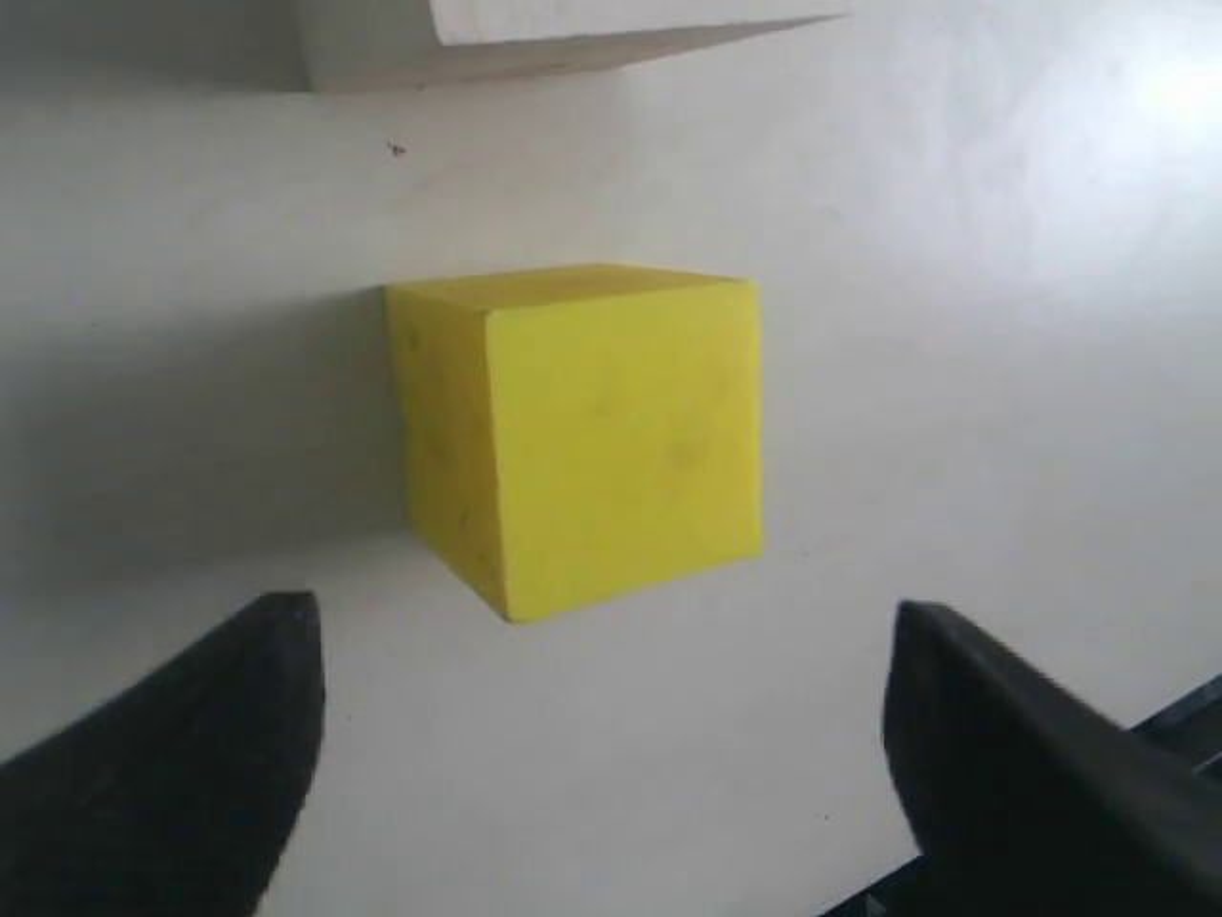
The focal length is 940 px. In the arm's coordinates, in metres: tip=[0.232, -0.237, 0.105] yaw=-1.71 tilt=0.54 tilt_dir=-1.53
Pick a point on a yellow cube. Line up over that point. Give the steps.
Yellow cube: pixel (579, 400)
Where the gripper would land: (354, 438)
Offset right in the picture ≈ 0.026 m
Offset up in the picture ≈ 0.020 m
Picture right, in the arm's axes = (cos(yaw), sin(yaw)) = (cos(-1.71), sin(-1.71)) = (-0.139, -0.990)
Picture up, in the arm's axes = (-sin(yaw), cos(yaw)) = (0.990, -0.139)
Move = offset right * picture right + offset up * picture up = 0.026 * (-0.139, -0.990) + 0.020 * (0.990, -0.139) = (0.016, -0.029) m
Target = tip + move = (0.232, -0.237) + (0.016, -0.029) = (0.248, -0.266) m
Distance to move = sqrt(0.016^2 + (-0.029)^2) = 0.033 m
Lined up already (within 0.02 m)? 0.033 >= 0.02, so no
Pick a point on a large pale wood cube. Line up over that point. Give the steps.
Large pale wood cube: pixel (363, 42)
Where the gripper would land: (354, 438)
Offset right in the picture ≈ -0.003 m
Offset up in the picture ≈ 0.081 m
Picture right, in the arm's axes = (cos(yaw), sin(yaw)) = (cos(-1.71), sin(-1.71)) = (-0.139, -0.990)
Picture up, in the arm's axes = (-sin(yaw), cos(yaw)) = (0.990, -0.139)
Move = offset right * picture right + offset up * picture up = -0.003 * (-0.139, -0.990) + 0.081 * (0.990, -0.139) = (0.081, -0.008) m
Target = tip + move = (0.232, -0.237) + (0.081, -0.008) = (0.313, -0.245) m
Distance to move = sqrt(0.081^2 + (-0.008)^2) = 0.081 m
Lined up already (within 0.02 m)? 0.081 >= 0.02, so no
